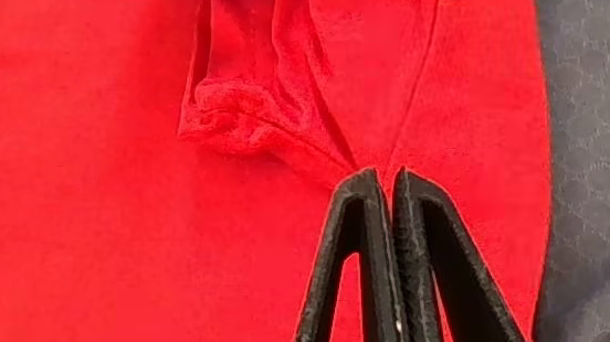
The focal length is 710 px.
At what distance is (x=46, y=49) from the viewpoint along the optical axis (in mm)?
274

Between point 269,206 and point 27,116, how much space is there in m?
0.109

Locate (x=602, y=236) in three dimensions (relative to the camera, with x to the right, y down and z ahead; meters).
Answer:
(0.079, 0.018, 0.186)

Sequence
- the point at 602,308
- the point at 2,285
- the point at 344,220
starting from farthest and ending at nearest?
the point at 2,285 → the point at 602,308 → the point at 344,220

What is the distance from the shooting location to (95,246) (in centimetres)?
25.6

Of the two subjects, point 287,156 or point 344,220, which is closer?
point 344,220

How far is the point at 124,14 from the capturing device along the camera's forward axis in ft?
0.854

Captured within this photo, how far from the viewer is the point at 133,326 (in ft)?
0.806

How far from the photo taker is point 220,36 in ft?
0.775

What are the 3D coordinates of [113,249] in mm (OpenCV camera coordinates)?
(-68, 28, 252)

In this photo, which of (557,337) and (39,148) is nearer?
(557,337)

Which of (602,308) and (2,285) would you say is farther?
(2,285)

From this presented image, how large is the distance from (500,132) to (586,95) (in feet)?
0.088

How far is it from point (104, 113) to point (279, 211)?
0.079m

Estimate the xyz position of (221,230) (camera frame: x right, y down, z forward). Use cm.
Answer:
(-2.7, 2.0, 23.5)

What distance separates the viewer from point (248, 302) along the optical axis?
22.9 centimetres

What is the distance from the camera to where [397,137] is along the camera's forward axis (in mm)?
195

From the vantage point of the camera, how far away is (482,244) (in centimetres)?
18.2

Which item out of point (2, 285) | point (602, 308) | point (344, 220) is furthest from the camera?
point (2, 285)

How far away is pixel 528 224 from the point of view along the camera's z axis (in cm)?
18.1

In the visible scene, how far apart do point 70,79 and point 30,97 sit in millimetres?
20

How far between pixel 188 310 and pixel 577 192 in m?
0.129

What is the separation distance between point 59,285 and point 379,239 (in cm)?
18.7
